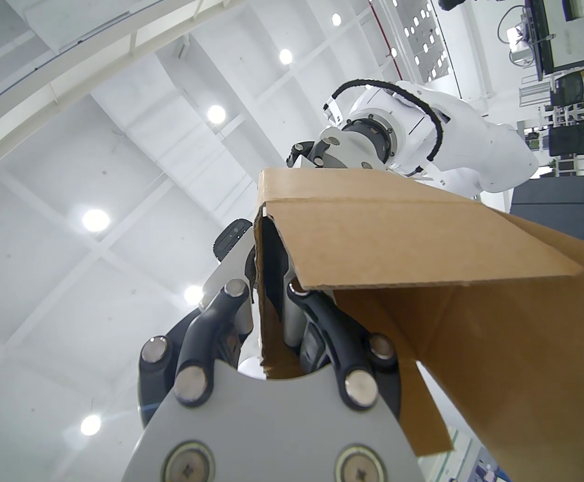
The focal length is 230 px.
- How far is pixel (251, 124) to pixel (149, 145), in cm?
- 142.3 cm
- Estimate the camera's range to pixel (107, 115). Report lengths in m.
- 2.334 m
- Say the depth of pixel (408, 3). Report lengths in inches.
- 181.5 in
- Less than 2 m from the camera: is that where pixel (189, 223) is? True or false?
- false
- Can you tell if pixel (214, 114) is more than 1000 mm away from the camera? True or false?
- true
